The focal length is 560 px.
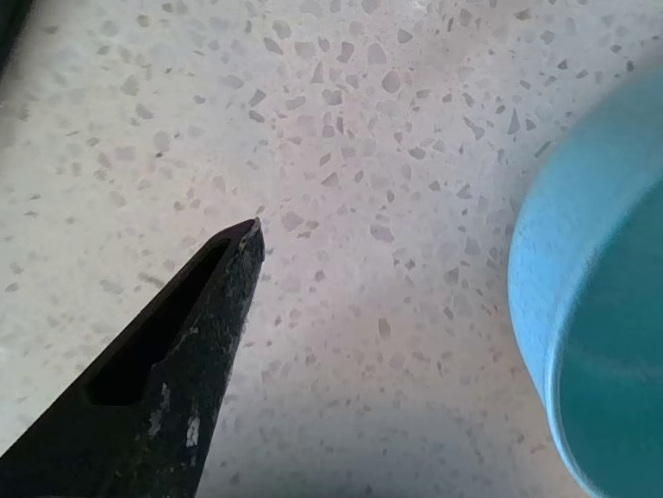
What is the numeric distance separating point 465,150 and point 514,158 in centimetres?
1.3

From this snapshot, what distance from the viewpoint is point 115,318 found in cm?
15.0

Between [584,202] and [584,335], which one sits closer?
[584,202]

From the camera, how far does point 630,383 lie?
0.15 metres

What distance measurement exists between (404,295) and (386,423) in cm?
4.2

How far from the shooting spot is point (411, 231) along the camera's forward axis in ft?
0.47

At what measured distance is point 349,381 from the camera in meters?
0.16

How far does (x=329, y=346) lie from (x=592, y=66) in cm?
9.9

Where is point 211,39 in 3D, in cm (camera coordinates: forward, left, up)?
(12.6, 2.4, 4.4)

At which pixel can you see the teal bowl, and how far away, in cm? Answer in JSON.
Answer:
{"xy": [647, 361], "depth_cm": 15.6}

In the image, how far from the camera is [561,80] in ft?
0.43

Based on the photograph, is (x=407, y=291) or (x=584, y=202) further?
(x=407, y=291)

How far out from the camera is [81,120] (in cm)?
13.2

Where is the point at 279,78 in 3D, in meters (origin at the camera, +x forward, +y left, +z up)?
(0.129, 0.011, 0.038)

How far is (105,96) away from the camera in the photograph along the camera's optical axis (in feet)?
0.43

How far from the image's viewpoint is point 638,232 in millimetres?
145

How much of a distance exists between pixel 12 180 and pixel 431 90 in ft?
0.32
